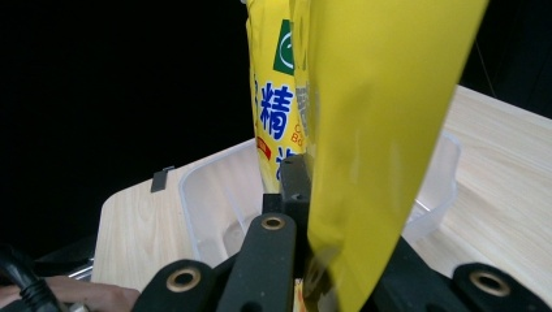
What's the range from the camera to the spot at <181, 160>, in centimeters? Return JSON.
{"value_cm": 95.4}
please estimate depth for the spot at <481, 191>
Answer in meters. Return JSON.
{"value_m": 0.310}
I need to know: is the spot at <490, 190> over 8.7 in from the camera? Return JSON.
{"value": true}
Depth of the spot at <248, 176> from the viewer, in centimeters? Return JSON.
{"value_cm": 32.2}
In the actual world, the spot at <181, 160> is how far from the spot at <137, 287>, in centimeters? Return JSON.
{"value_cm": 68.7}
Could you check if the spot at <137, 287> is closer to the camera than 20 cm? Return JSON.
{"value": false}
